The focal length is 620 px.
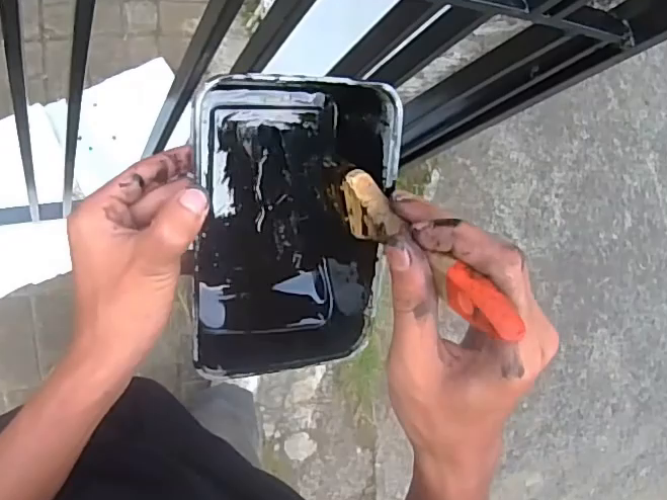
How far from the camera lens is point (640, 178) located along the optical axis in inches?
98.52

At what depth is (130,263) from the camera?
1.007 feet

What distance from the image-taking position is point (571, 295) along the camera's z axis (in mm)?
2148

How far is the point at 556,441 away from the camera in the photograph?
201.7 centimetres

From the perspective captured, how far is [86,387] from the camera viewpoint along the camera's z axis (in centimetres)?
30.2

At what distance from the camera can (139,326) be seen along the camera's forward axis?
31.0 cm

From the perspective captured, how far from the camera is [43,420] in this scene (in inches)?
11.47

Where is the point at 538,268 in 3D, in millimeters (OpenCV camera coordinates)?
(718, 49, 2088)

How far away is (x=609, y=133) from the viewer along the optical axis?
7.969 ft

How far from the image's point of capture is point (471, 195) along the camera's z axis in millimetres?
1949
